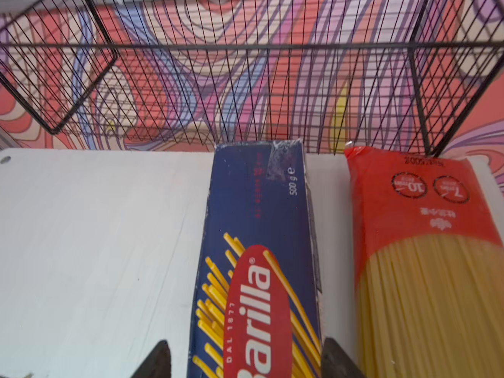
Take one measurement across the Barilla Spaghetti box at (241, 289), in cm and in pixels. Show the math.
Actual span ≈ 6.5 cm
Edges: (195, 290), (318, 288)
Apparent span = √((318 - 195)² + (290 - 288)²) = 123 px
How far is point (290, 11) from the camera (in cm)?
30.9
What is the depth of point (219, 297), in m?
0.136
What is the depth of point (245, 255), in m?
0.146
